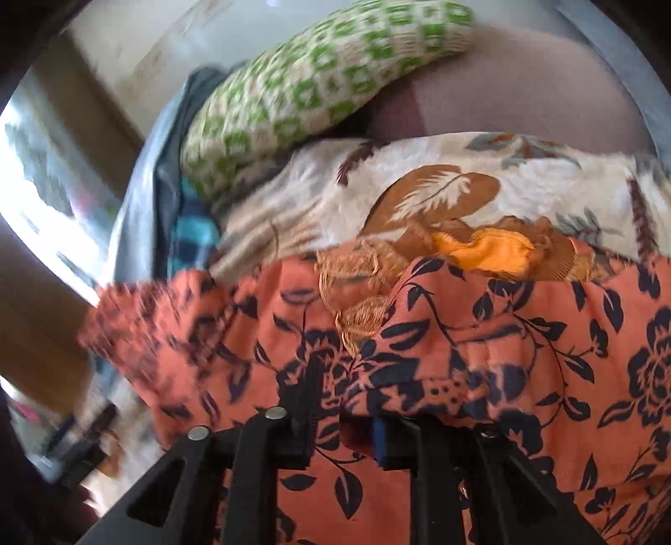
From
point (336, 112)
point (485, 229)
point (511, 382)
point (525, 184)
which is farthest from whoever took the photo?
point (336, 112)

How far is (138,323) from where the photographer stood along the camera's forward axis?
28.3cm

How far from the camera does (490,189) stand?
22.3 cm

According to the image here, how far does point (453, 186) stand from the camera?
0.804ft

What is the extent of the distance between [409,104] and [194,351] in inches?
16.35

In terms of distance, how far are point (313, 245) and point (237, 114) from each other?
0.240 m

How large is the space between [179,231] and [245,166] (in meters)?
0.144

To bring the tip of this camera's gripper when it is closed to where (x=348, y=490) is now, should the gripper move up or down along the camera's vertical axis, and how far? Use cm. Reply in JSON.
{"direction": "down", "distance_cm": 7.7}

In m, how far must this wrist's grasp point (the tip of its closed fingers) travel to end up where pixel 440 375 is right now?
0.061

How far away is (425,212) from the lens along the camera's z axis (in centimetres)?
23.4

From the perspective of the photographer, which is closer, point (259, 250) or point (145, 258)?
point (259, 250)

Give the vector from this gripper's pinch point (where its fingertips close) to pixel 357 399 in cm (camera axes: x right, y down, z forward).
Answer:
(0.5, -0.1, -4.7)

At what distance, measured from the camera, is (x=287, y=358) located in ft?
0.606

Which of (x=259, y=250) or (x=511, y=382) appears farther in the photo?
(x=259, y=250)

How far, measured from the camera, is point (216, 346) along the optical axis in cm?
19.8

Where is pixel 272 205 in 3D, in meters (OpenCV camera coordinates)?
(-0.088, -0.117, 0.312)

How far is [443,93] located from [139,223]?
503 mm

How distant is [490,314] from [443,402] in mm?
55

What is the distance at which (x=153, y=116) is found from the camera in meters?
0.644

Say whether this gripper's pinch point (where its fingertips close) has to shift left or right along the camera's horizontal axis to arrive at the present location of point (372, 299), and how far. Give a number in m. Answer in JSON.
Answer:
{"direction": "right", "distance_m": 0.021}

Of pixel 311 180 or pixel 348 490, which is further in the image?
pixel 311 180

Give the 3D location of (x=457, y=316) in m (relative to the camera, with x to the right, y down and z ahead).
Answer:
(0.050, 0.009, 0.102)

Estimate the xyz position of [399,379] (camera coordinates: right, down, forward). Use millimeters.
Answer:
(19, 27, 80)

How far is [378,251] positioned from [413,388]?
13.5cm

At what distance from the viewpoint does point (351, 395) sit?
0.278 ft

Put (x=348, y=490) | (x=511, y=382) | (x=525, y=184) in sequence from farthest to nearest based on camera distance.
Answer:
(x=525, y=184), (x=348, y=490), (x=511, y=382)

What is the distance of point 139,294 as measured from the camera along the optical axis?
0.302m
